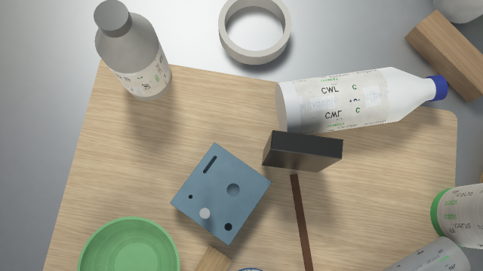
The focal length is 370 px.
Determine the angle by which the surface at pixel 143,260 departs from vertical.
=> 90°
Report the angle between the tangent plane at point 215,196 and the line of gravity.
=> 90°
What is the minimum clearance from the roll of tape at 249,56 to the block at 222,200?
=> 0.115 m
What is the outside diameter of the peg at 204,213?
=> 0.011 m
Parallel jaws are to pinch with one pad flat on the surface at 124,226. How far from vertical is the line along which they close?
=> 54°
